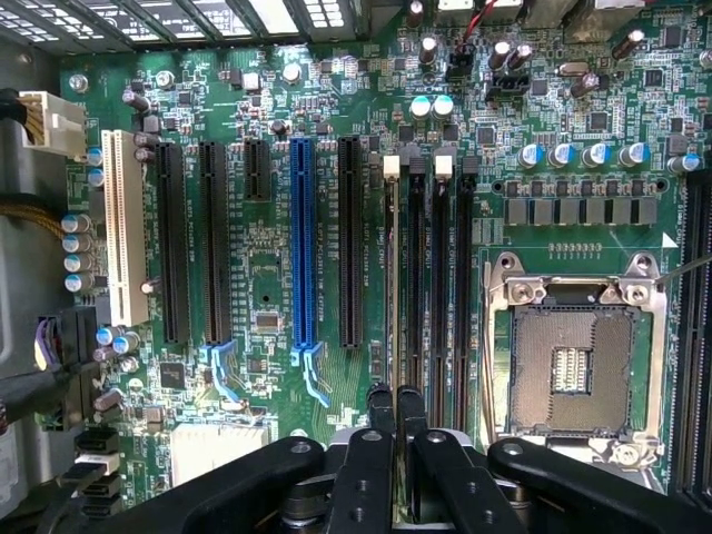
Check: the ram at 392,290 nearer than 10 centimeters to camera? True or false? false
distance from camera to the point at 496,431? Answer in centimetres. 19.4 centimeters
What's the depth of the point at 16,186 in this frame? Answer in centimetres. 19.0 centimeters
